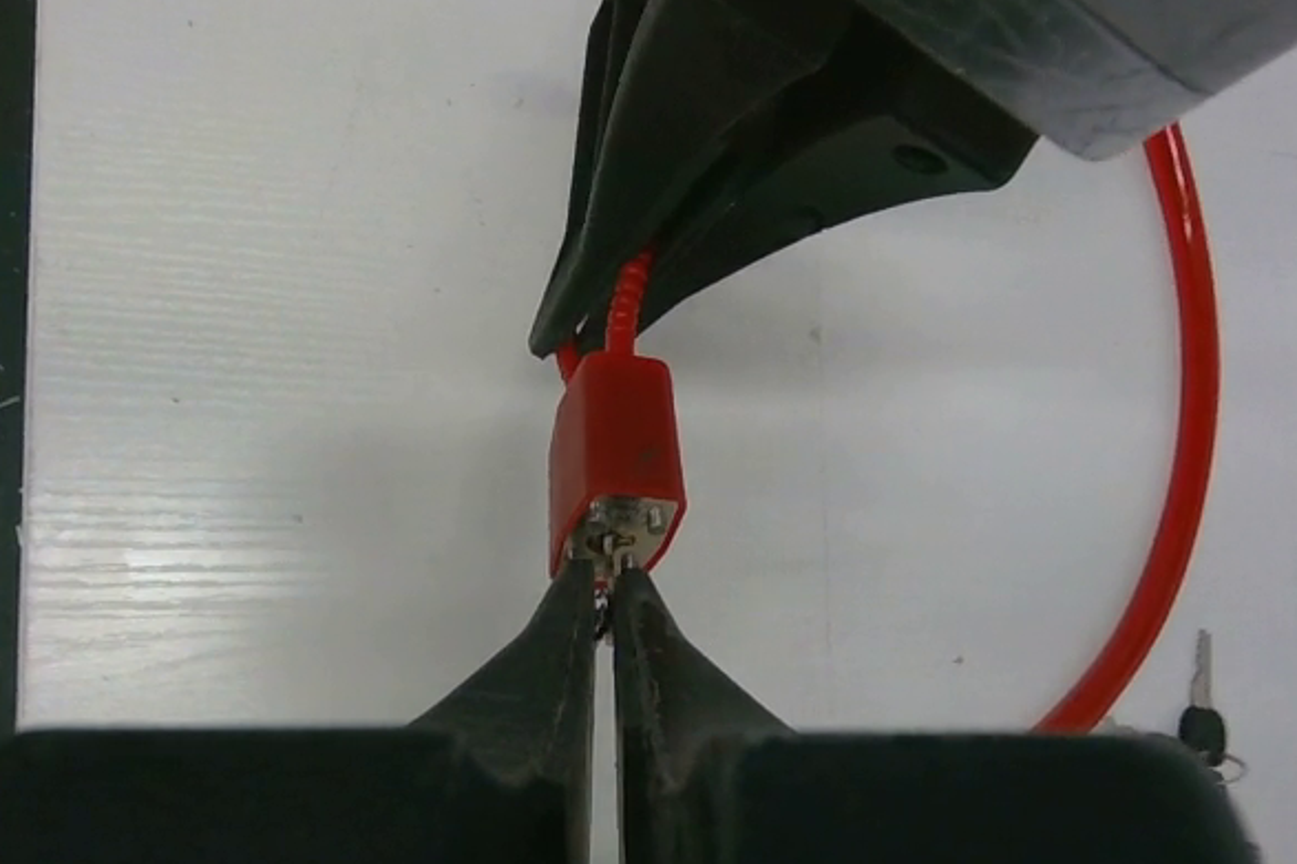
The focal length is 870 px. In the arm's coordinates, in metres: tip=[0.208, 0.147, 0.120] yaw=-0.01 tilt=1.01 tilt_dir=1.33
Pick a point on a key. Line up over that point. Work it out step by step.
Key: pixel (1200, 725)
Going straight down, the gripper lands at: (480, 578)
Offset right in the picture ≈ 0.292 m
Offset up in the picture ≈ -0.062 m
Picture right, in the arm's axes = (cos(yaw), sin(yaw)) = (cos(-0.01), sin(-0.01)) = (1.000, -0.010)
Picture up, in the arm's axes = (-sin(yaw), cos(yaw)) = (0.010, 1.000)
Move = offset right × picture right + offset up × picture up = 0.292 × (1.000, -0.010) + (-0.062) × (0.010, 1.000) = (0.291, -0.065) m
Goal = tip + move = (0.208, 0.147) + (0.291, -0.065) = (0.499, 0.082) m
Length of the move = √(0.291² + (-0.065)²) = 0.298 m
Lined up before the move (within 0.02 m)? 0.298 ≥ 0.02, so no
